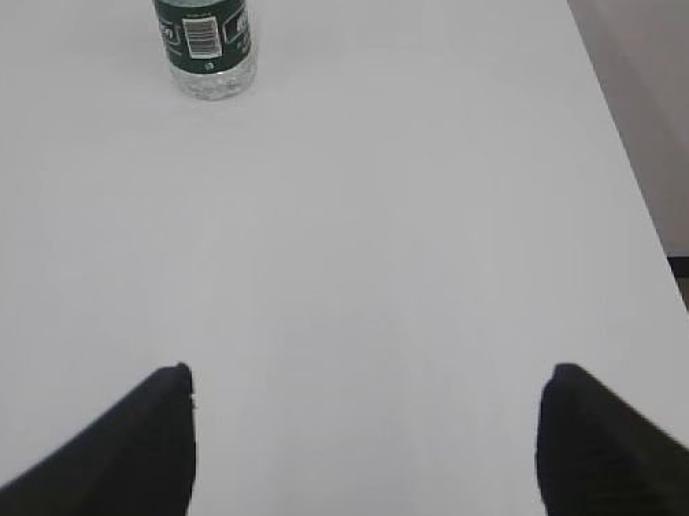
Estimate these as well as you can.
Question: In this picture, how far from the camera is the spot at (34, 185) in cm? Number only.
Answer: 43.9

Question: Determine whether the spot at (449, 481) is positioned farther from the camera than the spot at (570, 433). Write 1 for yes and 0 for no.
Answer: 1

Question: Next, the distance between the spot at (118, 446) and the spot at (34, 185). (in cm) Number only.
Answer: 39.3

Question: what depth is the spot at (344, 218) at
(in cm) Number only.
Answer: 42.6

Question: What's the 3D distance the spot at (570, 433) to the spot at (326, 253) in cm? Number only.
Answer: 31.1

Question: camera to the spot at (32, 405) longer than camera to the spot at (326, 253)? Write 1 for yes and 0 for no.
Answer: 0

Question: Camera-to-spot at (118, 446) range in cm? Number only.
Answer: 9.0

